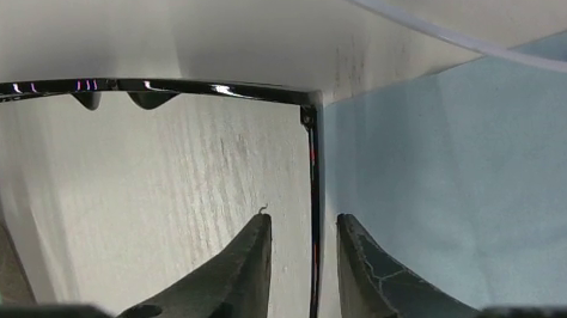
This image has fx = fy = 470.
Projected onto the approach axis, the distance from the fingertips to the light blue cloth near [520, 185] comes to 23 mm.
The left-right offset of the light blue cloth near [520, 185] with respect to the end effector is 80 mm to the right.
